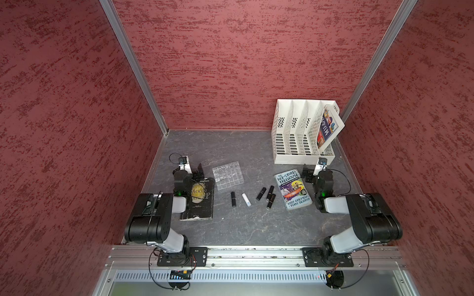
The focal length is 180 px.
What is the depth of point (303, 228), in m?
0.839
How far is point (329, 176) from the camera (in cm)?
73.1
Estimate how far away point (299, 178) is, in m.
0.956
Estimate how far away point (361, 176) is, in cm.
102.2
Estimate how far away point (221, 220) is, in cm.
85.4
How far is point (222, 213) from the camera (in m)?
0.878
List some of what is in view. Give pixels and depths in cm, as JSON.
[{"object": "white lip balm tube", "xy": [247, 201], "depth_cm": 90.0}, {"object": "black lipstick", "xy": [233, 199], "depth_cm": 91.0}, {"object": "black lipstick", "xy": [269, 204], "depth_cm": 89.1}, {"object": "black lipstick", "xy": [268, 198], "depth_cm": 91.9}, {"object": "blue Treehouse book", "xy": [295, 194], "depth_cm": 91.2}, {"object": "aluminium base rail", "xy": [367, 257], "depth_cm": 69.4}]
